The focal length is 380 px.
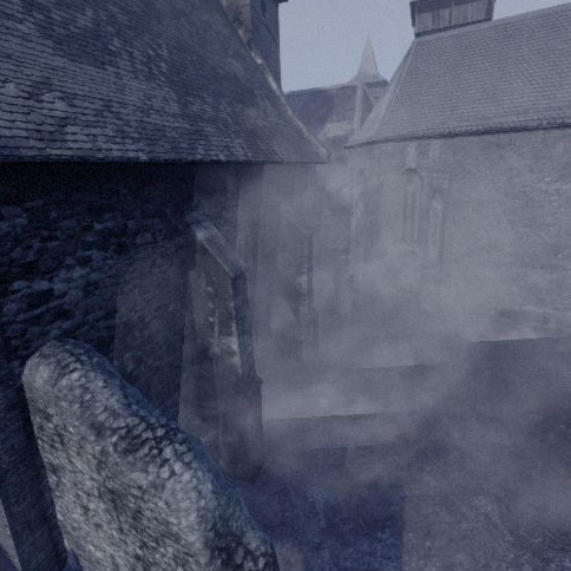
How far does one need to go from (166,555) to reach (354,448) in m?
6.36

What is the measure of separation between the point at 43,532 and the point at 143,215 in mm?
4667

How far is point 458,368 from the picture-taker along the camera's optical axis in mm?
13037

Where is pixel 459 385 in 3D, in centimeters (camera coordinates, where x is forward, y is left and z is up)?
(1210, -528, -304)

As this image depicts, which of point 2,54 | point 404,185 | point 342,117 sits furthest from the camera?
point 342,117

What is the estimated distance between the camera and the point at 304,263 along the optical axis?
36.6 feet

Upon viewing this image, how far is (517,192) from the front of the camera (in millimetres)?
15417

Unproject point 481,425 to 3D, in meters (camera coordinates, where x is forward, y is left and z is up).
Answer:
(10.29, -5.04, -3.61)

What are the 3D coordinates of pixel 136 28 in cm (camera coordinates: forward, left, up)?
(766, 318, 545)

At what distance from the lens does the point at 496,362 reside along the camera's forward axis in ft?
43.8

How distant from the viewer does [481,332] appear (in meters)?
15.7

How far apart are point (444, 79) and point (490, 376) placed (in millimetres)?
12737

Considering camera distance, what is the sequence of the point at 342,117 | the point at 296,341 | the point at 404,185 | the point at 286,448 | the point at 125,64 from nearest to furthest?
the point at 125,64
the point at 286,448
the point at 296,341
the point at 404,185
the point at 342,117

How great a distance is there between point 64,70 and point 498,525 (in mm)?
10795

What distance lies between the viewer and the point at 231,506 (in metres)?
4.24

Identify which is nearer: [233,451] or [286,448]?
[233,451]

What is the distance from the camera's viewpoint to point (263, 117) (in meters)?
11.8

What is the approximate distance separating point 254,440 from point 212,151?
6.15 metres

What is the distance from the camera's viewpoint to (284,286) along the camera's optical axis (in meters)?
11.6

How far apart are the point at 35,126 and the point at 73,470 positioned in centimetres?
409

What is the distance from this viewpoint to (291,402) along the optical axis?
11341 millimetres

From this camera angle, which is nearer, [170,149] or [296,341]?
[170,149]

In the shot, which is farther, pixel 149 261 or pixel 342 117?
pixel 342 117
